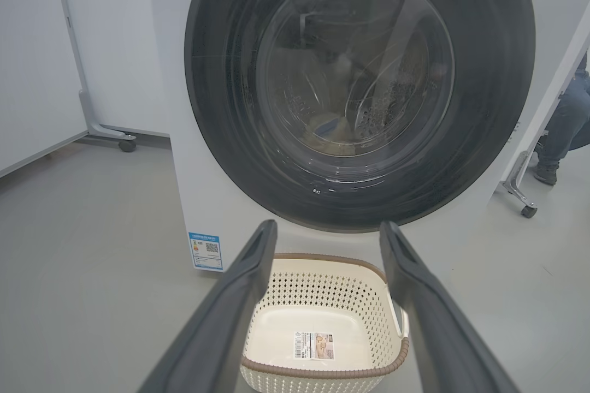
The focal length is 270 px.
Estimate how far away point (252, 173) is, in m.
0.460
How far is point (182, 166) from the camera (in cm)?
48.6
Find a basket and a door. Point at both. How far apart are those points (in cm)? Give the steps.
Basket: pixel (326, 261), depth ≈ 55.3 cm
Door: pixel (487, 109), depth ≈ 36.6 cm
Gap across the image ≈ 34.3 cm
Depth gap = 55.3 - 36.6 = 18.7 cm
Total distance = √(gap across the image² + depth gap²) = √(34.3² + 18.7²) = 39.1 cm
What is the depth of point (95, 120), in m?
1.077
